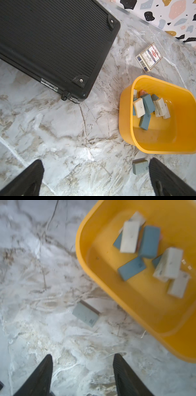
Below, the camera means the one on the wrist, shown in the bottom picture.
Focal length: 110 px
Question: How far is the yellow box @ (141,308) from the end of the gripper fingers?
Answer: Roughly 155 millimetres.

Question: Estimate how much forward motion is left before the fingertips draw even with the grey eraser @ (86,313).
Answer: Close to 101 millimetres.

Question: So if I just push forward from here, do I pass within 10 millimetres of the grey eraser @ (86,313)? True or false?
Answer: False.

